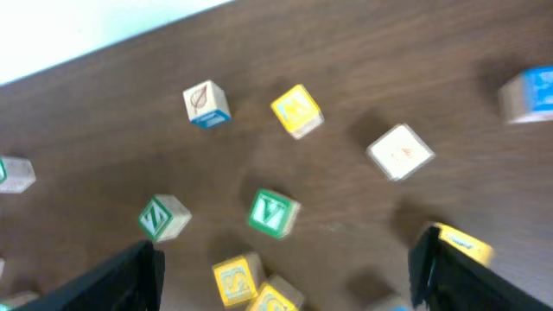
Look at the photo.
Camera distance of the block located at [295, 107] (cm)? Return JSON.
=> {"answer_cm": 22.8}
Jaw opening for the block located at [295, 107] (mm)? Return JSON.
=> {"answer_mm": 31}
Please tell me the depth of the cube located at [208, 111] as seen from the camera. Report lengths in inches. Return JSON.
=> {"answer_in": 9.8}
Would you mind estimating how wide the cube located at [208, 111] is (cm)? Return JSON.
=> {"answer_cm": 3.8}
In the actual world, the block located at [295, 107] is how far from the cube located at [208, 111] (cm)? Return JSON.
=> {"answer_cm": 7.9}
